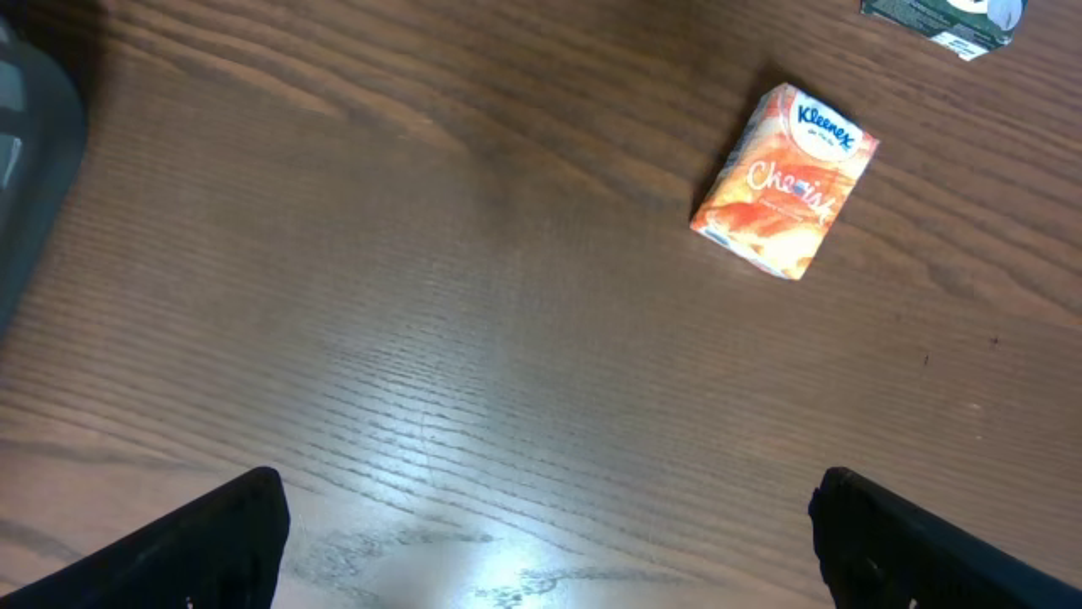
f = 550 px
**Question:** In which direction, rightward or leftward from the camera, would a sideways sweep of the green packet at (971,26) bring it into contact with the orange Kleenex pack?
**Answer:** leftward

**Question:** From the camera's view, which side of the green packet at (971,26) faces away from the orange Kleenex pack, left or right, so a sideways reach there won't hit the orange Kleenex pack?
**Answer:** right

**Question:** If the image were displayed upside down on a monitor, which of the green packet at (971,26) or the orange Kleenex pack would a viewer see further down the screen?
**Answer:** the green packet

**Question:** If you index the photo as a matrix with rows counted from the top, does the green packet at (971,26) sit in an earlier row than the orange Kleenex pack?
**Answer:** yes

